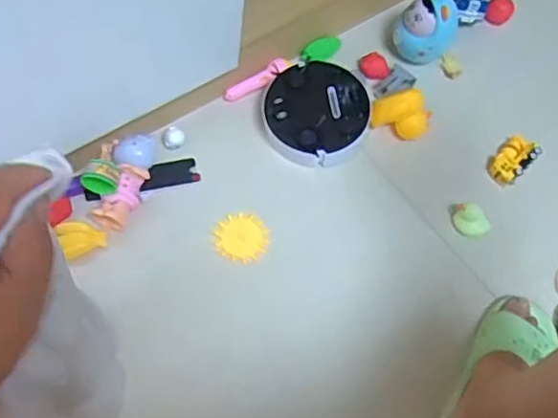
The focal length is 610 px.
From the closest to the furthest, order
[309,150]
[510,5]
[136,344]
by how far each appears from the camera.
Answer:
[136,344] < [309,150] < [510,5]

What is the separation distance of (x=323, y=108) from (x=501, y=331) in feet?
1.292

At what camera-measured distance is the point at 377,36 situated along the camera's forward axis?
1.033 metres

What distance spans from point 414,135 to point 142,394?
1.844 feet

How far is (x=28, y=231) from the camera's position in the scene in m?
0.271

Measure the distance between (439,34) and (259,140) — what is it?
339mm

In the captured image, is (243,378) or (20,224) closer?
(20,224)

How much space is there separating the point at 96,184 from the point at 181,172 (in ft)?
0.502

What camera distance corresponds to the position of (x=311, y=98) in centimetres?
92.0

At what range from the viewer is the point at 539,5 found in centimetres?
119.0

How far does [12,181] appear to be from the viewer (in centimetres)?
28.0

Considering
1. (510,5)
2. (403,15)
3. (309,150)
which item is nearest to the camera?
(309,150)

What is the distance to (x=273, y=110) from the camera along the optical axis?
36.45 inches

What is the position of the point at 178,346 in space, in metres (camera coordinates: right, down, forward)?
(-0.137, 0.188, 0.828)

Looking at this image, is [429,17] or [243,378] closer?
[243,378]

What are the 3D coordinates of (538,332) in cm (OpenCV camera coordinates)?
(34.0, 16.2, 81.8)

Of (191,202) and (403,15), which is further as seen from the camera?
(403,15)

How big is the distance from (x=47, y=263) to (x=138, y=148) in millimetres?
602

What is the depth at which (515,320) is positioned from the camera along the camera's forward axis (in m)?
0.796

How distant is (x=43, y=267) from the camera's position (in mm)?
273

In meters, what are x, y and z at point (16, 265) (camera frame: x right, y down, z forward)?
(-0.113, 0.024, 0.259)

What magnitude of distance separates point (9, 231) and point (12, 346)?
51 mm

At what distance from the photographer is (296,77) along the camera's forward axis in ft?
3.076
